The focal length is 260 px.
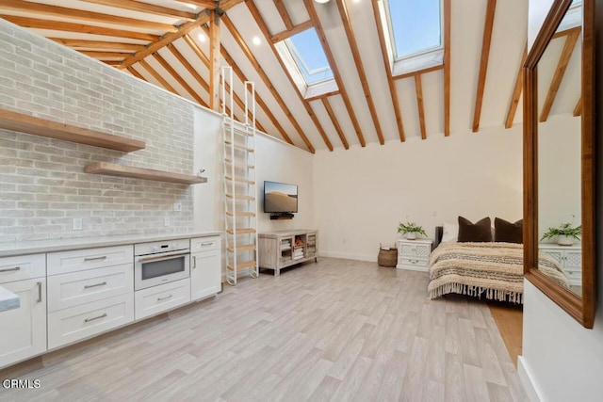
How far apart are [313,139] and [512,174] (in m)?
4.00

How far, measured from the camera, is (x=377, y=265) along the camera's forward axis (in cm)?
535

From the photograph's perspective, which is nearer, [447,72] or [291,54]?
[447,72]

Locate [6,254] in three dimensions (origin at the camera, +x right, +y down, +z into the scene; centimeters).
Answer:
(-190, 35, 167)

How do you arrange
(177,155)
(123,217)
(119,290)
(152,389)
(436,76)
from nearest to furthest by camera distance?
(152,389), (119,290), (123,217), (177,155), (436,76)

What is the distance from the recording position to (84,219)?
2.44 meters

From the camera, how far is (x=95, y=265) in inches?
83.3

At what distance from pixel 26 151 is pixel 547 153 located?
3731mm

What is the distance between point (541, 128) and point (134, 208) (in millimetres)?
3565

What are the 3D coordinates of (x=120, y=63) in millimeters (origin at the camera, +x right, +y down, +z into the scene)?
(-3773, -2862, 5375)

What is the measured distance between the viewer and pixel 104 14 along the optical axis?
3.47 meters

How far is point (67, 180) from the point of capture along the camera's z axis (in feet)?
7.69

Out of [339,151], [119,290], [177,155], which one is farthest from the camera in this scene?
[339,151]

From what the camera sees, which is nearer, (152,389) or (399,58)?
(152,389)

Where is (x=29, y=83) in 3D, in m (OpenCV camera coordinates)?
(-2.28, -0.99, 2.17)

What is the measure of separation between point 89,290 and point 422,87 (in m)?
5.12

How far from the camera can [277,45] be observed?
424 cm

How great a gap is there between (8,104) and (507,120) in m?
6.56

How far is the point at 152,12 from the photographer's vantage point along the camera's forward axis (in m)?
3.46

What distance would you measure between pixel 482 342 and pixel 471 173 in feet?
12.0

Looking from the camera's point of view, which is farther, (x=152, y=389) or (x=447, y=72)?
(x=447, y=72)

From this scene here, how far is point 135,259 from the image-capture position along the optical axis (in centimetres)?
237

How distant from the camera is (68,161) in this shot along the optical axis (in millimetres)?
2354
